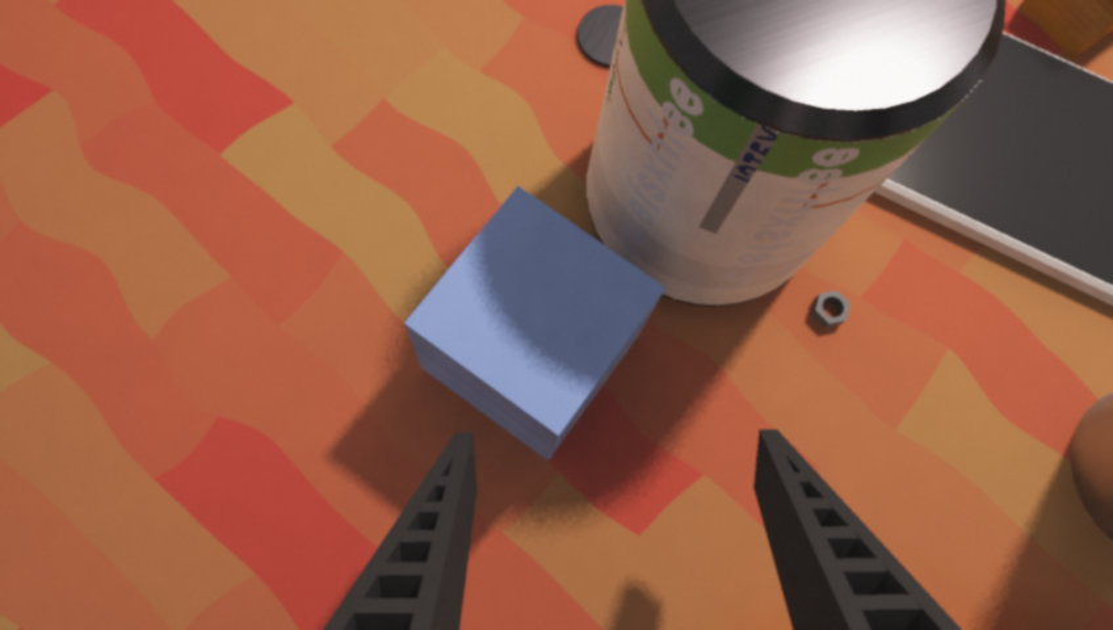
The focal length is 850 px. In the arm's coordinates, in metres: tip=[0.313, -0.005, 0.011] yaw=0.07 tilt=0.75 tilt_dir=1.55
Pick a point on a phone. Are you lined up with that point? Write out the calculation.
Phone: at (1024, 167)
Spot straight below the gripper: (594, 481)
Gap right in the image ~ 0.139 m
Gap up in the image ~ 0.097 m
Image right, in the arm's axes = (cos(yaw), sin(yaw)) = (cos(0.07), sin(0.07)) = (0.998, 0.070)
Image up, in the arm's axes = (-sin(yaw), cos(yaw)) = (-0.070, 0.998)
Move = gap right * image right + gap up * image up = 0.139 * (0.998, 0.070) + 0.097 * (-0.070, 0.998) = (0.132, 0.107) m
Target = tip + move = (0.313, -0.005) + (0.132, 0.107) = (0.445, 0.102) m
Distance to move = sqrt(0.132**2 + 0.107**2) = 0.170 m
Lined up (within 0.02 m)? 0.170 >= 0.02, so no
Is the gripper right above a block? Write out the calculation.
Block: at (532, 320)
Spot straight below the gripper: (594, 481)
Gap right in the image ~ -0.019 m
Gap up in the image ~ 0.033 m
Image right, in the arm's axes = (cos(yaw), sin(yaw)) = (cos(0.07), sin(0.07)) = (0.998, 0.070)
Image up, in the arm's axes = (-sin(yaw), cos(yaw)) = (-0.070, 0.998)
Move = gap right * image right + gap up * image up = -0.019 * (0.998, 0.070) + 0.033 * (-0.070, 0.998) = (-0.021, 0.032) m
Target = tip + move = (0.313, -0.005) + (-0.021, 0.032) = (0.292, 0.027) m
Distance to move = sqrt((-0.021)**2 + 0.032**2) = 0.038 m
Lined up (within 0.02 m)? 0.038 >= 0.02, so no
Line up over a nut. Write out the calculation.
Nut: at (836, 302)
Spot straight below the gripper: (594, 481)
Gap right in the image ~ 0.076 m
Gap up in the image ~ 0.053 m
Image right, in the arm's axes = (cos(yaw), sin(yaw)) = (cos(0.07), sin(0.07)) = (0.998, 0.070)
Image up, in the arm's axes = (-sin(yaw), cos(yaw)) = (-0.070, 0.998)
Move = gap right * image right + gap up * image up = 0.076 * (0.998, 0.070) + 0.053 * (-0.070, 0.998) = (0.072, 0.058) m
Target = tip + move = (0.313, -0.005) + (0.072, 0.058) = (0.385, 0.053) m
Distance to move = sqrt(0.072**2 + 0.058**2) = 0.092 m
Already lined up (within 0.02 m)? 0.092 >= 0.02, so no
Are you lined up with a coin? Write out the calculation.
Coin: at (600, 33)
Spot straight below the gripper: (594, 481)
Gap right in the image ~ 0.006 m
Gap up in the image ~ 0.146 m
Image right, in the arm's axes = (cos(yaw), sin(yaw)) = (cos(0.07), sin(0.07)) = (0.998, 0.070)
Image up, in the arm's axes = (-sin(yaw), cos(yaw)) = (-0.070, 0.998)
Move = gap right * image right + gap up * image up = 0.006 * (0.998, 0.070) + 0.146 * (-0.070, 0.998) = (-0.004, 0.146) m
Target = tip + move = (0.313, -0.005) + (-0.004, 0.146) = (0.309, 0.141) m
Distance to move = sqrt((-0.004)**2 + 0.146**2) = 0.146 m
Lined up (within 0.02 m)? 0.146 >= 0.02, so no
